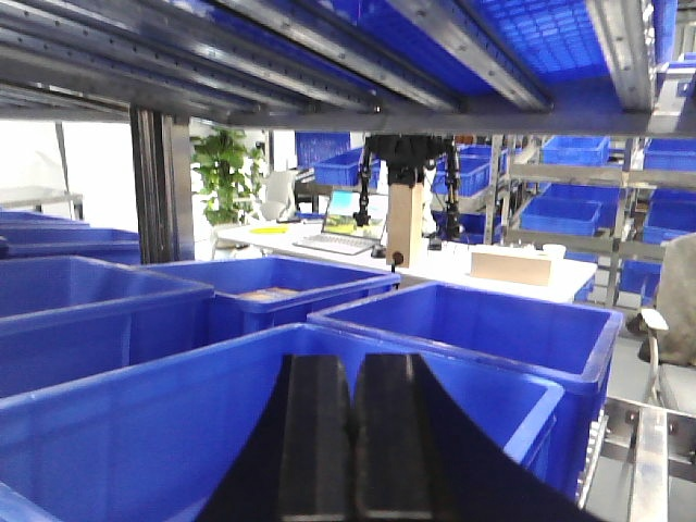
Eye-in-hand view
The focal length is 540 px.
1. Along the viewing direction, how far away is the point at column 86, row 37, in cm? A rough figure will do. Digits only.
63
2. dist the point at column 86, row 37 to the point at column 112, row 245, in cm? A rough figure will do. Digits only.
70
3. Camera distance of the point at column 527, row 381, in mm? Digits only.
511
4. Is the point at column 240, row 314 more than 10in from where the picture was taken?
Yes
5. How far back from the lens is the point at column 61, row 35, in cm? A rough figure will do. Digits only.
65
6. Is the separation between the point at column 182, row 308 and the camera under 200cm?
Yes
